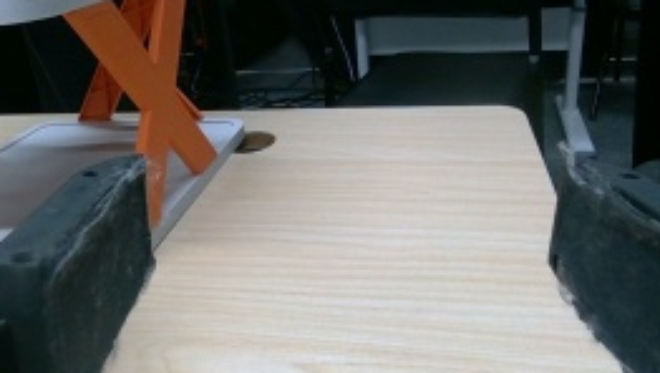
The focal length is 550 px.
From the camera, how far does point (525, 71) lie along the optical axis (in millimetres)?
1187

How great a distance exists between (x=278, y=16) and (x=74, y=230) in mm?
2455

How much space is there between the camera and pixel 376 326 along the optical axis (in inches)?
11.22

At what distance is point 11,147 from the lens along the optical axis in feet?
1.72

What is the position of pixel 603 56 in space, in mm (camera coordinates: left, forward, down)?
(-1022, 2070, -488)

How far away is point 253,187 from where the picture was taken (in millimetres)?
429

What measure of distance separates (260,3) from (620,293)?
8.136 ft

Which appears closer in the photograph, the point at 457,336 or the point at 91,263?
the point at 91,263

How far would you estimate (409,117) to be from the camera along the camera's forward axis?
1.741ft

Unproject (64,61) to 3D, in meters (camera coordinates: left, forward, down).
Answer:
(0.862, 1.706, -0.404)

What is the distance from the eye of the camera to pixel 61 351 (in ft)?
0.22

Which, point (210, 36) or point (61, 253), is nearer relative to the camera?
point (61, 253)

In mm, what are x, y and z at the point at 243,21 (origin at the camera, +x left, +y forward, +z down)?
(397, 2436, -753)

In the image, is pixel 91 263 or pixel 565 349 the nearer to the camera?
pixel 91 263

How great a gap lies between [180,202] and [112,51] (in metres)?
0.13

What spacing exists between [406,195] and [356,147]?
9.5 centimetres

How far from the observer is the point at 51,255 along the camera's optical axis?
6.4 centimetres

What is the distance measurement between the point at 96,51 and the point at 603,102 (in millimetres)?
2198

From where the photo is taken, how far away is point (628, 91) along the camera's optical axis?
2195 mm

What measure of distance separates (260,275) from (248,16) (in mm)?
2274

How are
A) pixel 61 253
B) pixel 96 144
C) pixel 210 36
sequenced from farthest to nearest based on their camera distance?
pixel 210 36 > pixel 96 144 > pixel 61 253

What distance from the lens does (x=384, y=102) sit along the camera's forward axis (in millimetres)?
1115

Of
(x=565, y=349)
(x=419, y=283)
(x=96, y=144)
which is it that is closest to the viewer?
(x=565, y=349)
